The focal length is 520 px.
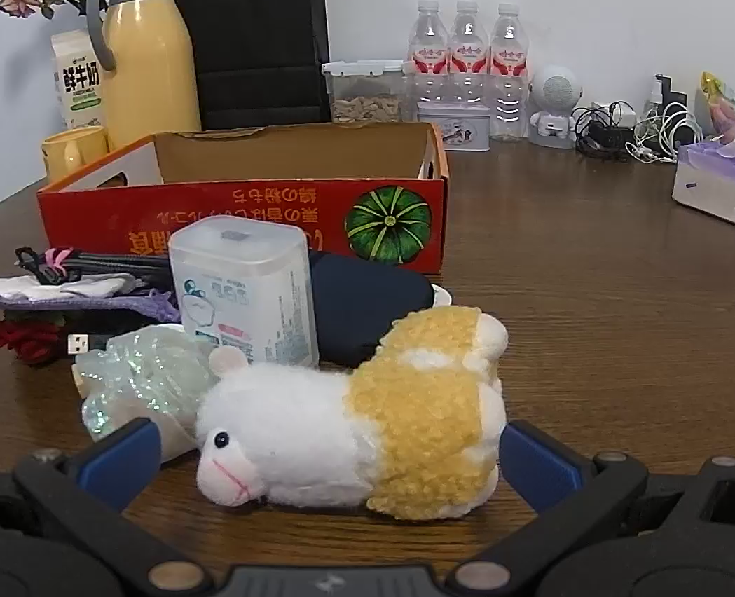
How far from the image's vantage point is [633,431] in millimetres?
225

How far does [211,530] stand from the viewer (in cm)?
18.4

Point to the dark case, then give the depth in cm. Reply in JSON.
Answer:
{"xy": [366, 301], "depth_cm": 28.0}

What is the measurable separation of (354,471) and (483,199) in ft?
1.35

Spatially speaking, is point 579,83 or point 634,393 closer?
point 634,393

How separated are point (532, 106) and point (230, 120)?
479 millimetres

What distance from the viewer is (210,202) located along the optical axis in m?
0.35

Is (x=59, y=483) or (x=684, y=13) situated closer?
(x=59, y=483)

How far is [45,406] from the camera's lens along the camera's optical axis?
0.802 feet

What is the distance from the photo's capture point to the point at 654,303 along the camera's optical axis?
1.094 feet

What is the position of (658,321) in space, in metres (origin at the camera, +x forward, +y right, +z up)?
(0.311, 0.196, -0.015)

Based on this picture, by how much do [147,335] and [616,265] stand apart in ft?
1.14

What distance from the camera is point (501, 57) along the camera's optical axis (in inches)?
28.55

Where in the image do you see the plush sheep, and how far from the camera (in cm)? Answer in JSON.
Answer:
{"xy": [359, 417], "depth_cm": 17.1}

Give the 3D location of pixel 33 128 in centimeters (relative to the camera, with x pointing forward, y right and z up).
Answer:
(88.7, -69.2, 36.0)

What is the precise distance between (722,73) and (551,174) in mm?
490

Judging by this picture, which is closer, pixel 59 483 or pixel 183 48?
pixel 59 483

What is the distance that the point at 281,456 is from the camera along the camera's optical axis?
17.3 centimetres

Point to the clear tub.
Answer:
(246, 296)

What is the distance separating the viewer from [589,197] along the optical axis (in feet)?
1.76
